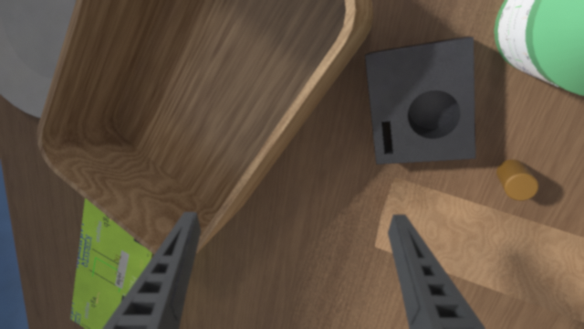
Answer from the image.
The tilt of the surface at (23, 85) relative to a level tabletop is 22 deg.
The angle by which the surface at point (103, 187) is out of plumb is 0 deg.
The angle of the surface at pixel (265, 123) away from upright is 90 deg.
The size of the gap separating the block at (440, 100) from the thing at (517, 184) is 0.026 metres.
